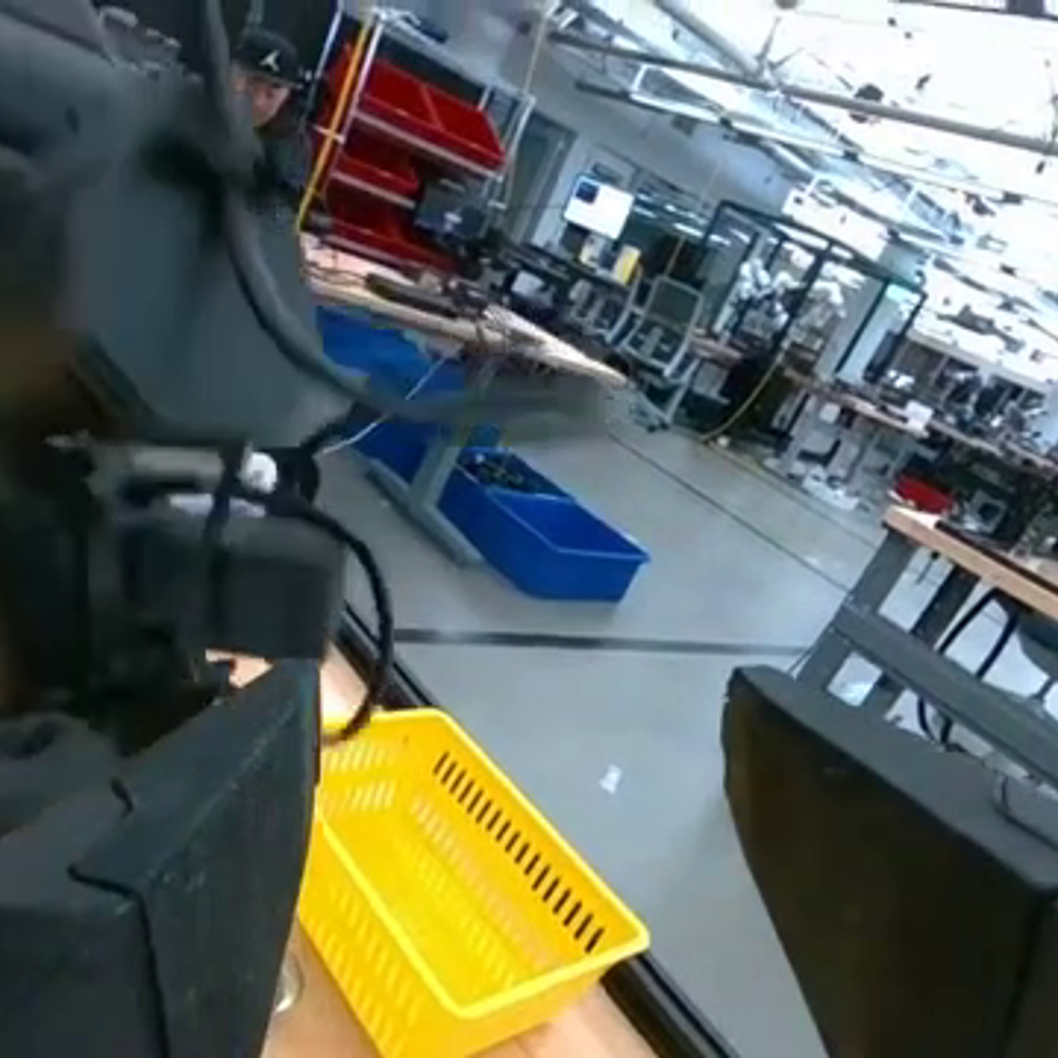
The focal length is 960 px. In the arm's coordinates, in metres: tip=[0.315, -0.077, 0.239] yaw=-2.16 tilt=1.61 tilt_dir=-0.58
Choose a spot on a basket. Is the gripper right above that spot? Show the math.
Basket: pixel (465, 924)
Where the gripper would land: below the image
Offset right in the image ≈ 0.095 m
Offset up in the image ≈ 0.251 m
Image right, in the arm's axes = (cos(yaw), sin(yaw)) = (cos(-2.16), sin(-2.16)) = (-0.556, -0.831)
Image up, in the arm's axes = (-sin(yaw), cos(yaw)) = (0.831, -0.556)
Move = offset right · image right + offset up · image up = 0.095 · (-0.556, -0.831) + 0.251 · (0.831, -0.556) = (0.156, -0.219) m
Target = tip + move = (0.315, -0.077) + (0.156, -0.219) = (0.471, -0.296) m
Distance to move = √(0.156² + (-0.219)²) = 0.269 m
Lined up (within 0.02 m)? 0.269 ≥ 0.02, so no
